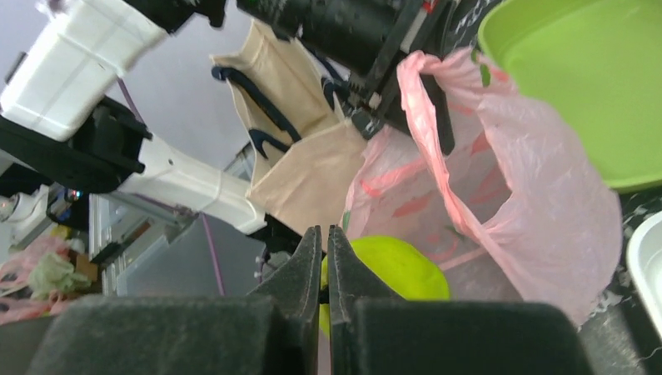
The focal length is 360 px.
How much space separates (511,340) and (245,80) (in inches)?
23.72

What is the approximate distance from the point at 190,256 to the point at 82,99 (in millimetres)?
557

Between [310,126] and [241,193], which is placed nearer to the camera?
[241,193]

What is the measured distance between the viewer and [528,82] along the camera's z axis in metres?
0.567

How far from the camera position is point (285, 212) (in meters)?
0.433

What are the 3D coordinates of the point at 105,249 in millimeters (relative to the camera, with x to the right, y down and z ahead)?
(-594, 163, 940)

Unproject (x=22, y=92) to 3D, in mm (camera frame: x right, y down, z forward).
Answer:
(-251, -77, 290)

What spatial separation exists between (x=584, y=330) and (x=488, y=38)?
430 mm

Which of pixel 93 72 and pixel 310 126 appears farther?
pixel 310 126

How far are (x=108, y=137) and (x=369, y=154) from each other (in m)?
0.270

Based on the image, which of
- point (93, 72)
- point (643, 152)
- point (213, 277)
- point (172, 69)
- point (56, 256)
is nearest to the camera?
point (93, 72)

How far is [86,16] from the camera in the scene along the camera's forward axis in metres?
0.244

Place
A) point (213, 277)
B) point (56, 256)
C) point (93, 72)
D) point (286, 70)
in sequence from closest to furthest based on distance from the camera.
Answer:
point (93, 72)
point (286, 70)
point (213, 277)
point (56, 256)

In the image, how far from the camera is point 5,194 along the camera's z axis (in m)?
1.127

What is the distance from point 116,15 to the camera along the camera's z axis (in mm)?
243

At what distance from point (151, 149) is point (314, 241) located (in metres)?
0.359

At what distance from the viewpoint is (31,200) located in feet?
3.735

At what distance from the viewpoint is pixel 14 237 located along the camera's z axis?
1.146 meters

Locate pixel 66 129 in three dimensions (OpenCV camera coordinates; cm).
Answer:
(-24.1, -5.3, 32.5)

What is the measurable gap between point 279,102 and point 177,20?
16.01 inches

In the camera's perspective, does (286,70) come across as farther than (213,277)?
No

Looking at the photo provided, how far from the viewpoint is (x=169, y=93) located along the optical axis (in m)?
0.699

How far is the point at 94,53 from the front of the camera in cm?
26.9
